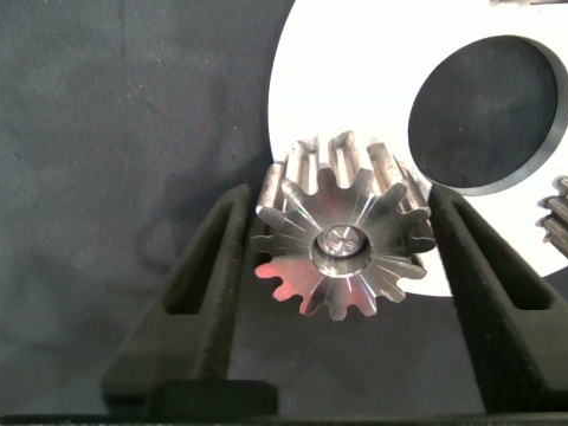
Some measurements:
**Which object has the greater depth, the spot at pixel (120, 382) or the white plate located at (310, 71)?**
the white plate located at (310, 71)

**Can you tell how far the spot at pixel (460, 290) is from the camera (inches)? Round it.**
4 in

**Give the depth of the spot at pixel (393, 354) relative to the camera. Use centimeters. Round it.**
17 cm

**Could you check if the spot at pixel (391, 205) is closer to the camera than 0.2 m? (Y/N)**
Y

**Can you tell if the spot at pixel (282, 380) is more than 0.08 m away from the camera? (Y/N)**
Y

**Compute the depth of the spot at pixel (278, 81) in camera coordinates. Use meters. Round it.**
0.11 m

